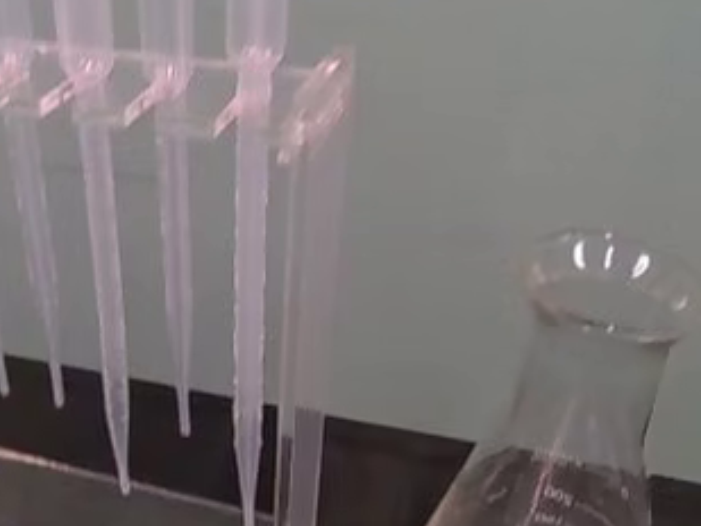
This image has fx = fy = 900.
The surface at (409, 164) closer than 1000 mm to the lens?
Yes
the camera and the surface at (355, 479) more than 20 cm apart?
Yes
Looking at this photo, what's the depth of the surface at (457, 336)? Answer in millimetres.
Approximately 666 mm
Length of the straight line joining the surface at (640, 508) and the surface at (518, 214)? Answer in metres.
Approximately 0.378 m
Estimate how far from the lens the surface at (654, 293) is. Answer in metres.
Approximately 0.222 m
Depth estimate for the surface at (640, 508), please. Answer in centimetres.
Approximately 24.8 cm
